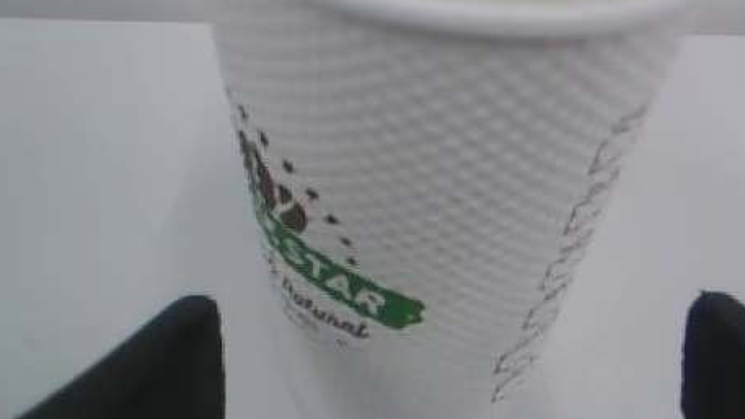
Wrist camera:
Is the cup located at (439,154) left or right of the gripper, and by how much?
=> left by 0.2 cm
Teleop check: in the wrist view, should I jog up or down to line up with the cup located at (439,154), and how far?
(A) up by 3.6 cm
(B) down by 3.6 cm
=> A
